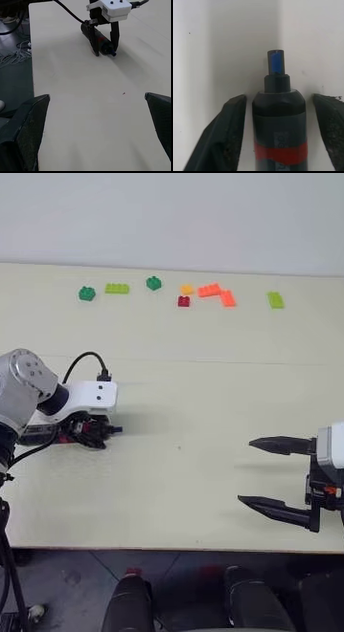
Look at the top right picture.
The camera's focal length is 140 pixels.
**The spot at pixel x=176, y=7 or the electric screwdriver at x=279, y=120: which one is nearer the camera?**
It looks like the electric screwdriver at x=279, y=120 is nearer.

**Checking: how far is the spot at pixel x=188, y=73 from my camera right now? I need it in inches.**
The depth is 4.2 in.

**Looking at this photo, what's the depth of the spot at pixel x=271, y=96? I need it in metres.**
The depth is 0.082 m.

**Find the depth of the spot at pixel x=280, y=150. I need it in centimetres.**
Around 7.9 cm.

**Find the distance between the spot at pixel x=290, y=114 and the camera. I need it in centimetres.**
Around 7.7 cm.

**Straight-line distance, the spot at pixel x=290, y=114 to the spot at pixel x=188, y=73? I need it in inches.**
Roughly 3.1 in in a straight line.

